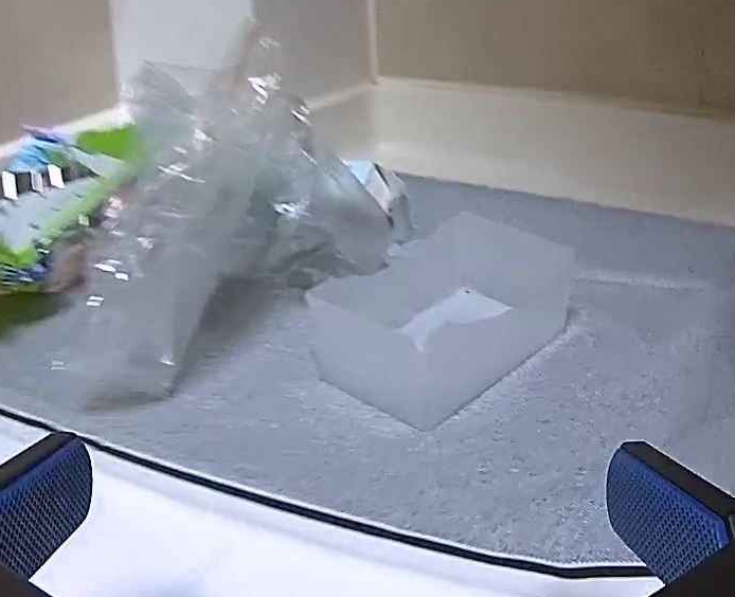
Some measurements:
Along the camera's viewing axis, pixel column 47, row 125 is 0.568 meters out.
Pixel column 214, row 342 appears at a camera distance of 0.362 meters.
From the viewpoint of this photo, pixel column 534, row 67 is 0.591 meters away.
Along the optical axis, pixel column 673, row 173 lies beyond pixel column 662, row 296 by 0.176 meters.
A string stretched from pixel column 214, row 342 to pixel column 562, row 3 would measure 0.379 meters.
Pixel column 562, row 3 sits 0.557 meters from the camera.
From where the picture was taken, pixel column 579, row 50 is about 0.566 meters away.
